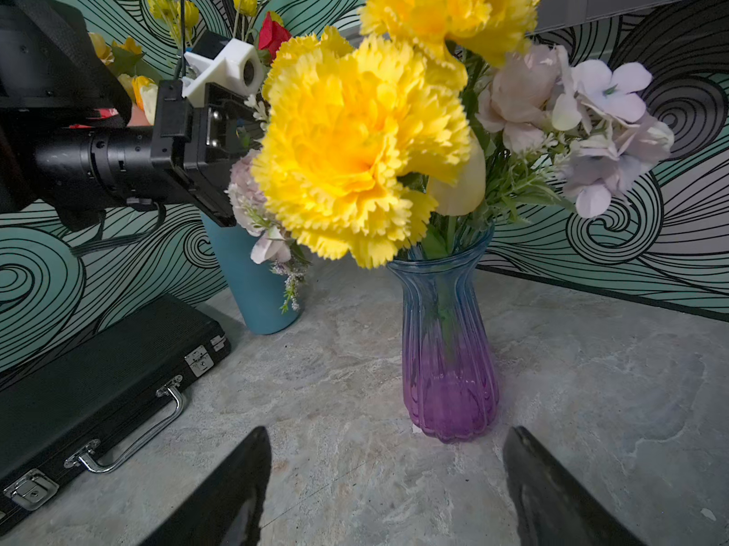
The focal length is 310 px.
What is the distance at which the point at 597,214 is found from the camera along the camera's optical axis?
0.572 feet

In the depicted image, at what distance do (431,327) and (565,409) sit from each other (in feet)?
0.67

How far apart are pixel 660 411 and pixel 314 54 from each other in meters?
0.44

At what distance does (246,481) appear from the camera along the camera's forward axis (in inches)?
3.22

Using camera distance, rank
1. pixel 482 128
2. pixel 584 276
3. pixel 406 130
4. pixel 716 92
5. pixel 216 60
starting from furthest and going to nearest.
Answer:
pixel 584 276 > pixel 716 92 > pixel 216 60 > pixel 482 128 > pixel 406 130

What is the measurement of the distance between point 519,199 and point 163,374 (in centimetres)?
49.1

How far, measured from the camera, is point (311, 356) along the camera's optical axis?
0.49 meters

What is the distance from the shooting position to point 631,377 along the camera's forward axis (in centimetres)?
34.6

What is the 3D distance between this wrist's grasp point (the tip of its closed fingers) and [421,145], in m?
0.09

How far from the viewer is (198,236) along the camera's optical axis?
70.5 cm

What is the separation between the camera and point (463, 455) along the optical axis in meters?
0.32

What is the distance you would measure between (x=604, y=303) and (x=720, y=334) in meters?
0.12

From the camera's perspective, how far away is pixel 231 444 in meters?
0.39

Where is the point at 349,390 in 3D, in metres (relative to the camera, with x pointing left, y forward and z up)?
(0.018, 0.421, -0.149)

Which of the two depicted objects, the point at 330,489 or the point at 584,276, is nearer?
the point at 330,489

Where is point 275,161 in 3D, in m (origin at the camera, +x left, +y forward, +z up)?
(0.029, 0.105, 0.035)

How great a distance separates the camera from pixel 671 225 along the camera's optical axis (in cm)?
39.6

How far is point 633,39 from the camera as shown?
340 mm

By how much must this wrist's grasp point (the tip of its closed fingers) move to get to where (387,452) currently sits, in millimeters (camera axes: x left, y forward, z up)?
(-20, 248, -137)

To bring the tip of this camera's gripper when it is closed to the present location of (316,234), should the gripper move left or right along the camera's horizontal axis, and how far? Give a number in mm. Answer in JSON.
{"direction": "left", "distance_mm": 23}

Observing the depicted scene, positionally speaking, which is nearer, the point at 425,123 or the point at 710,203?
the point at 425,123

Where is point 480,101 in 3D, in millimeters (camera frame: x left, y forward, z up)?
(-68, 175, 94)

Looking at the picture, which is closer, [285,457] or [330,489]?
[330,489]

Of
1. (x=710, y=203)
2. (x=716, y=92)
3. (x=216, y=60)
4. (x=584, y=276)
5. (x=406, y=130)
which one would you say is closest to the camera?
(x=406, y=130)

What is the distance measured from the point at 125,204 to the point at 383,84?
0.24 metres

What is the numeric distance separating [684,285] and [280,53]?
58.2 centimetres

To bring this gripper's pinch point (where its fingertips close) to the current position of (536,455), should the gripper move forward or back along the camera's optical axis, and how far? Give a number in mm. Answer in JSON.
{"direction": "back", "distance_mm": 18}
